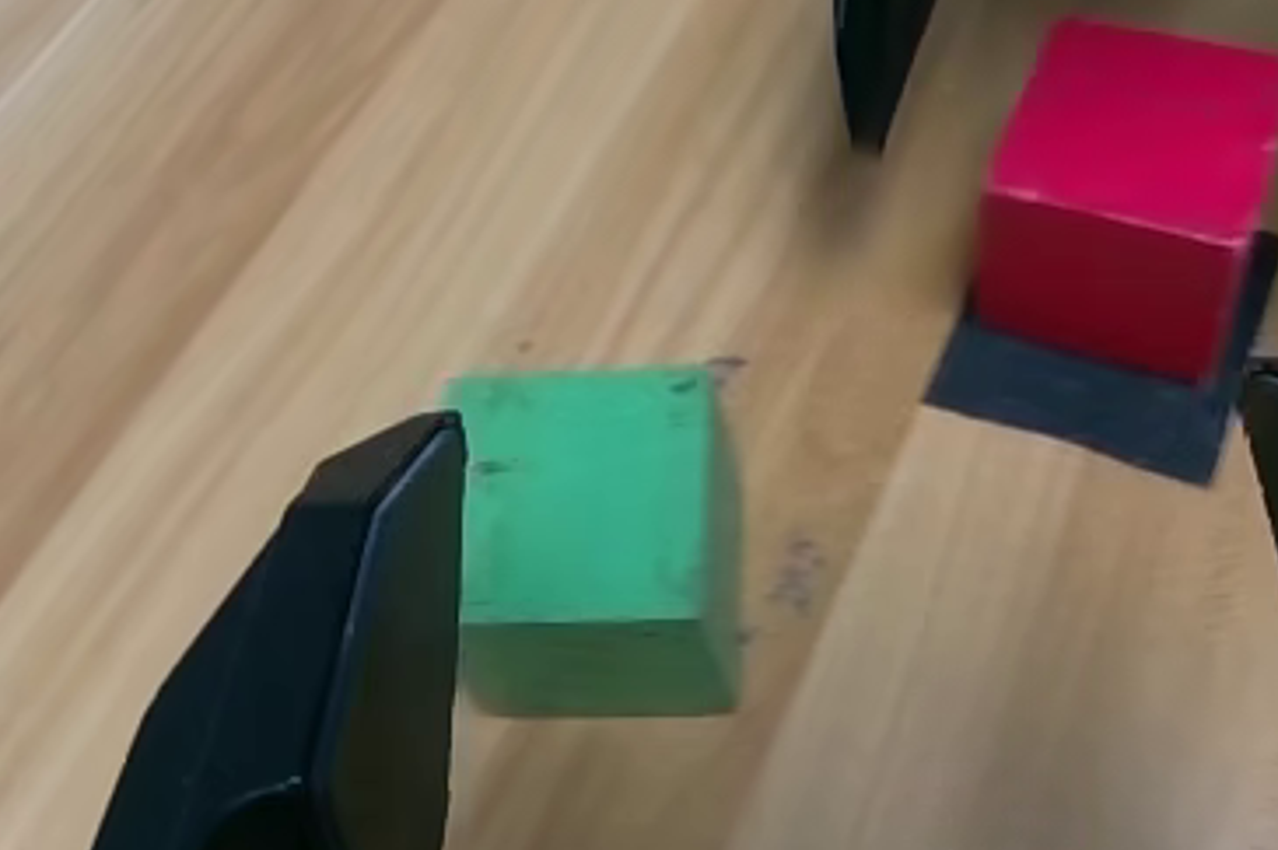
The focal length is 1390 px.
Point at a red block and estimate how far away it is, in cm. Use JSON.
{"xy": [1132, 169], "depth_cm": 21.3}
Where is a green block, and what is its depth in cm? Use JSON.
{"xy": [603, 491], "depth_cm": 19.7}
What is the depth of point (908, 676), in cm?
21.1
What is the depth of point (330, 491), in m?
0.104
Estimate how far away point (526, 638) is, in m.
0.192
